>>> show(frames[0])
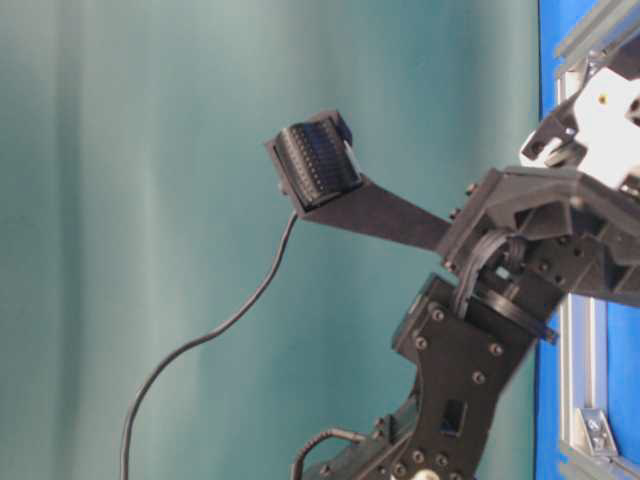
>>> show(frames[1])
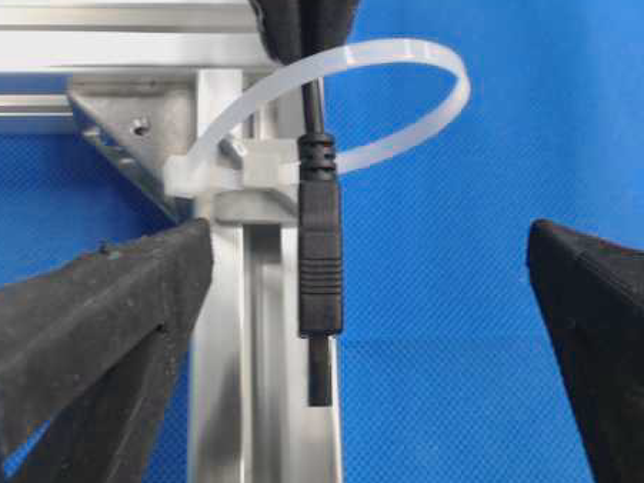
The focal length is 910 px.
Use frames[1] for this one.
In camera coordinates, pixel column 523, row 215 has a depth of 23.8 cm.
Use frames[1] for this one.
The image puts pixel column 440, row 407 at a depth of 21.4 cm.
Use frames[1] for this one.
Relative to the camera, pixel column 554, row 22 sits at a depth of 26.8 cm.
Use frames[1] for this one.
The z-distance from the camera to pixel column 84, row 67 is 21.1 cm.
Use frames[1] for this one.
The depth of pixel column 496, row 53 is 26.1 cm.
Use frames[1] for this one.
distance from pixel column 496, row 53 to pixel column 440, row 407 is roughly 10.7 cm
